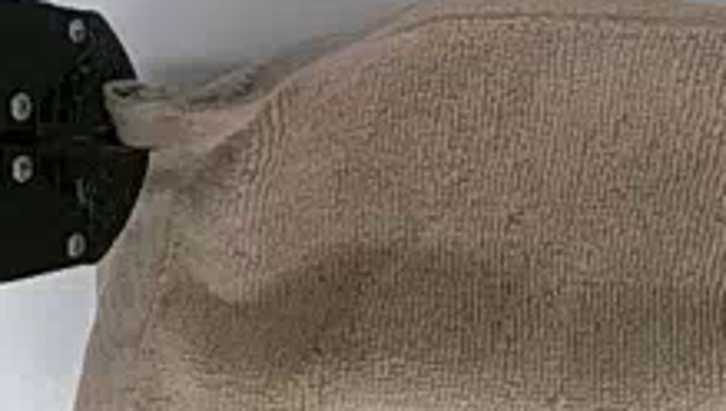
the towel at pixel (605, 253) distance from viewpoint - 21.3 centimeters
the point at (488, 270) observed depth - 21.6 centimeters
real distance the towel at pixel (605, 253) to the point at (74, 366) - 17.2 centimeters
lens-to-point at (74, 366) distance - 24.3 centimeters
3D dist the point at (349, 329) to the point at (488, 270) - 4.5 centimeters
